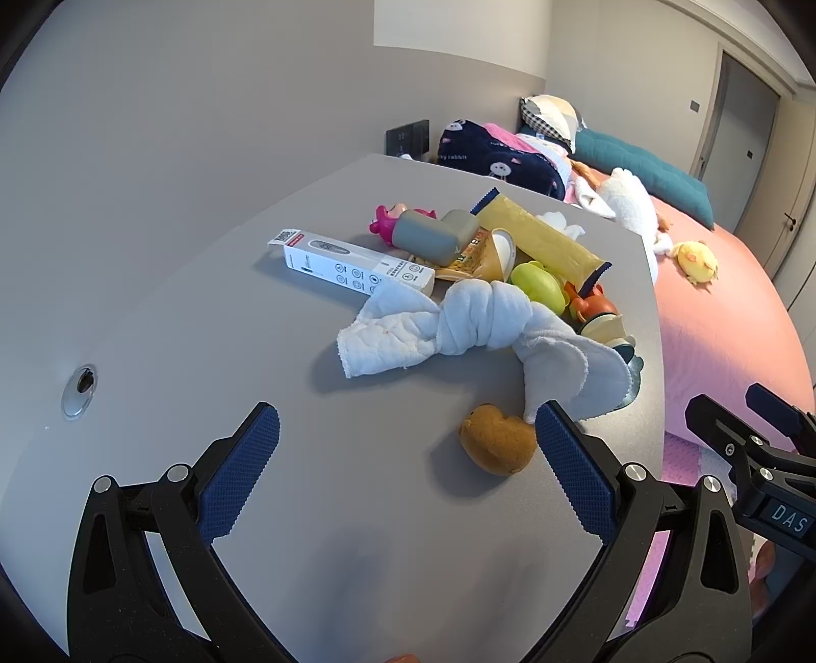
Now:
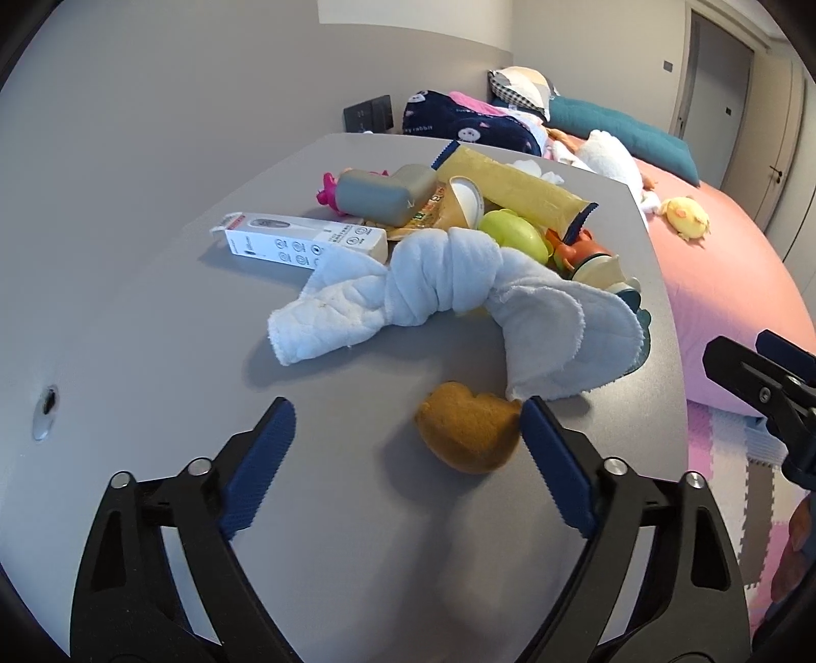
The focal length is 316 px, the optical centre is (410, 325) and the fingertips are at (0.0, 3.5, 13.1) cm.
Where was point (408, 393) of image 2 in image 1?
[450, 409]
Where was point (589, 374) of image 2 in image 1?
[588, 406]
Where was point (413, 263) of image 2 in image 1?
[463, 308]
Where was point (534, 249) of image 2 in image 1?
[554, 301]
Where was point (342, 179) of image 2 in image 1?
[400, 219]
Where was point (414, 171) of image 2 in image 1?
[461, 218]
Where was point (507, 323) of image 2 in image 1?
[528, 360]
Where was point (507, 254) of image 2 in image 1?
[536, 309]
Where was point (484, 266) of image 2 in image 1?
[518, 317]
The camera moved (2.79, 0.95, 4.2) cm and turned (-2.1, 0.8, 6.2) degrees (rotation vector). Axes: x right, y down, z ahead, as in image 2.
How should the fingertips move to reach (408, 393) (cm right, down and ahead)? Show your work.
In image 1: (450, 409)
Lens distortion: small
Without the rotation = (450, 409) rotated by (2.1, -0.8, -6.2) degrees = (453, 392)
Parallax in x = 453 − 408 = 45 px
Pixels from centre = 453 − 410 = 43 px
Depth = (focal length × move right − pixels from centre × move ahead) / parallax = (316 × 2.79 − 43 × 4.2) / 45 = (881.64 − 180.6) / 45 = 701.04 / 45 = 15.6 cm
Right of the camera = (x − centre x) × depth / focal length = (408 − 410) × 15.6 / 316 = -0.1 cm
Down from the camera = (y − centre y) × depth / focal length = (393 − 325) × 15.6 / 316 = 3.4 cm
From the fingertips = (right, down, depth) − fingertips = (-0.1, 3.4, 15.6) − (0.0, 3.5, 13.1) = (-0.1, -0.1, 2.5) cm
Between the fingers? no
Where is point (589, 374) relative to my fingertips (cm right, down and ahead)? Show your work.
In image 1: (588, 406)
Lens distortion: too large to triangulate
Depth ≈ 14.2 cm
Right of the camera ≈ 9.2 cm
Down from the camera ≈ 2.5 cm
From the fingertips = (right, down, depth) − fingertips = (9.2, 2.5, 14.2) − (0.0, 3.5, 13.1) = (9.2, -1.0, 1.1) cm
Between the fingers? no
